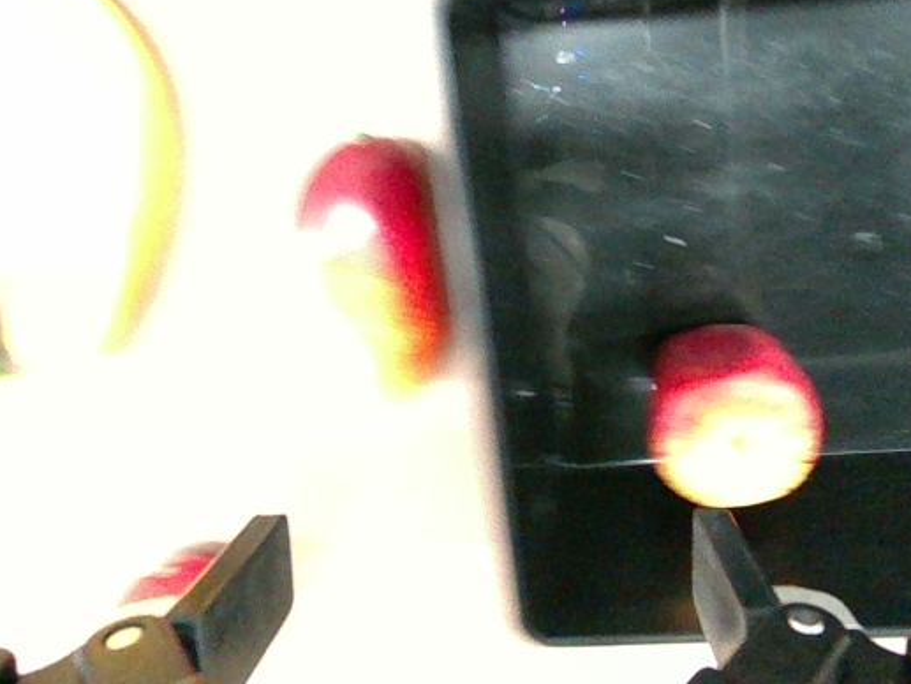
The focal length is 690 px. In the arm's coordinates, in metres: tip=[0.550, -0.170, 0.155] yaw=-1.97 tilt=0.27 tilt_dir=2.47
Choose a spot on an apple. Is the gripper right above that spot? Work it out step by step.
Apple: pixel (735, 415)
Going straight down, the gripper lands at: (541, 285)
Error right in the picture ≈ 0.079 m
Error up in the picture ≈ -0.030 m
Picture right, in the arm's axes = (cos(yaw), sin(yaw)) = (cos(-1.97), sin(-1.97)) = (-0.389, -0.921)
Picture up, in the arm's axes = (-sin(yaw), cos(yaw)) = (0.921, -0.389)
Move = error right · picture right + error up · picture up = 0.079 · (-0.389, -0.921) + (-0.030) · (0.921, -0.389) = (-0.058, -0.061) m
Goal = tip + move = (0.550, -0.170) + (-0.058, -0.061) = (0.492, -0.231) m
Distance to move = √((-0.058)² + (-0.061)²) = 0.084 m
Lined up (within 0.02 m)? 0.084 ≥ 0.02, so no
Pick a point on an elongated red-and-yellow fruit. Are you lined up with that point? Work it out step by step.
Elongated red-and-yellow fruit: pixel (379, 279)
Going straight down, the gripper lands at: (541, 285)
Error right in the picture ≈ -0.057 m
Error up in the picture ≈ 0.023 m
Picture right, in the arm's axes = (cos(yaw), sin(yaw)) = (cos(-1.97), sin(-1.97)) = (-0.389, -0.921)
Picture up, in the arm's axes = (-sin(yaw), cos(yaw)) = (0.921, -0.389)
Move = error right · picture right + error up · picture up = -0.057 · (-0.389, -0.921) + 0.023 · (0.921, -0.389) = (0.043, 0.044) m
Goal = tip + move = (0.550, -0.170) + (0.043, 0.044) = (0.593, -0.126) m
Distance to move = √(0.043² + 0.044²) = 0.062 m
Lined up (within 0.02 m)? 0.062 ≥ 0.02, so no
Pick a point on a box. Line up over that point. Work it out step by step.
Box: pixel (887, 156)
Going straight down, the gripper lands at: (541, 285)
Error right in the picture ≈ 0.148 m
Error up in the picture ≈ 0.058 m
Picture right, in the arm's axes = (cos(yaw), sin(yaw)) = (cos(-1.97), sin(-1.97)) = (-0.389, -0.921)
Picture up, in the arm's axes = (-sin(yaw), cos(yaw)) = (0.921, -0.389)
Move = error right · picture right + error up · picture up = 0.148 · (-0.389, -0.921) + 0.058 · (0.921, -0.389) = (-0.004, -0.159) m
Goal = tip + move = (0.550, -0.170) + (-0.004, -0.159) = (0.546, -0.329) m
Distance to move = √((-0.004)² + (-0.159)²) = 0.159 m
Lined up to begin with (within 0.02 m)? 0.159 ≥ 0.02, so no
